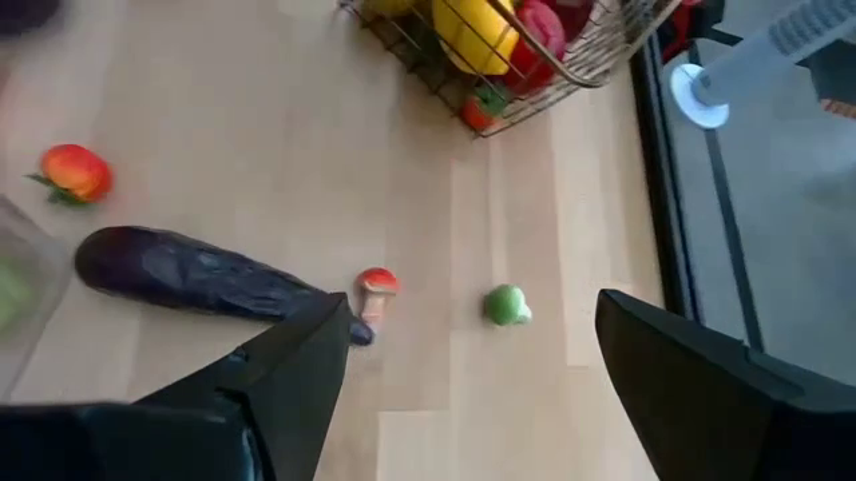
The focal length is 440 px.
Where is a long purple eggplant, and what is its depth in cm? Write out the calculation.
Position in the image: (201, 278)
Edges: (193, 308), (207, 244)
Size in pixels = √((207 - 193)² + (308 - 244)²) = 66 px
Physical size ≈ 3.5 cm
Depth = focal length × physical size / size in pixels = 440 × 3.5 / 66 = 23.3 cm
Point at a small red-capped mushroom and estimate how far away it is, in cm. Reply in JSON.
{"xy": [372, 294], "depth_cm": 28.3}
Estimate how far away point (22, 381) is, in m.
0.225
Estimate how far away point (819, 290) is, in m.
1.692
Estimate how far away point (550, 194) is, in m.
0.363
